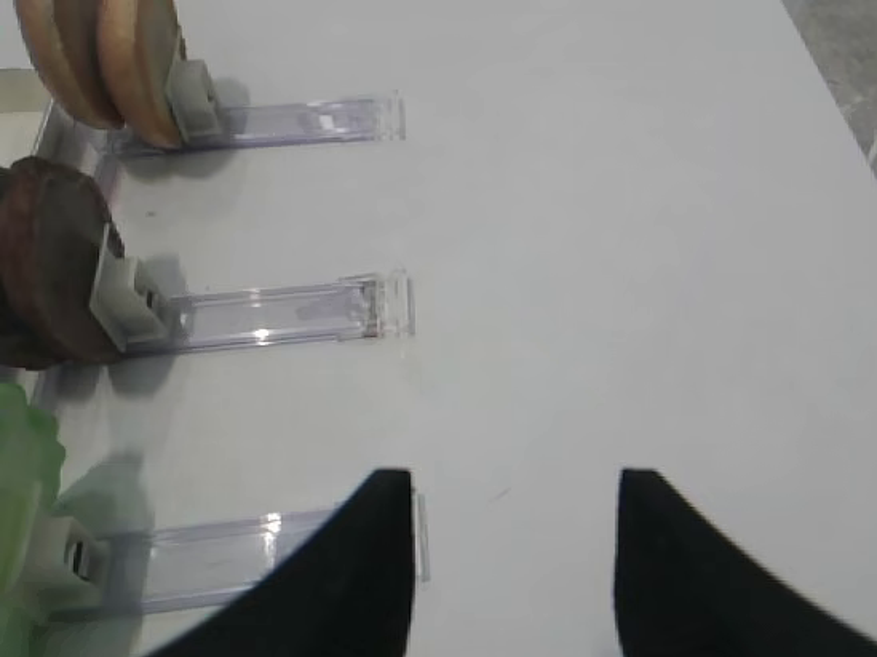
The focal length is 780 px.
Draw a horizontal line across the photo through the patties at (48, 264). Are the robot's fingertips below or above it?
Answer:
below
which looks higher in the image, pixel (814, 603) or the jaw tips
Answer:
the jaw tips
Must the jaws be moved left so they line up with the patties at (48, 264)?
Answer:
yes
